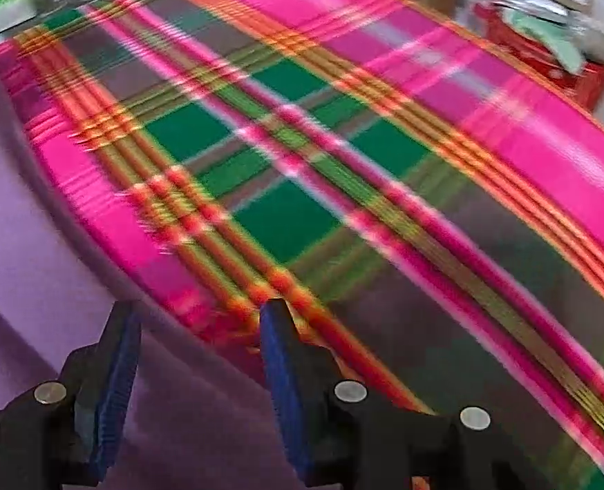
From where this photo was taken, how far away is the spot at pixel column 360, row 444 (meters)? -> 0.070
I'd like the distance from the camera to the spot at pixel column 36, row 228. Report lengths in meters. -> 0.157
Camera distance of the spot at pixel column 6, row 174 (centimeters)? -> 16.9
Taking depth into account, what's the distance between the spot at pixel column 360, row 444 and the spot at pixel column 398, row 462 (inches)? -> 0.3
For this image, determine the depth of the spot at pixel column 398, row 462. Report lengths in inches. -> 2.6
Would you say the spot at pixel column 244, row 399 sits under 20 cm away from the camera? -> Yes
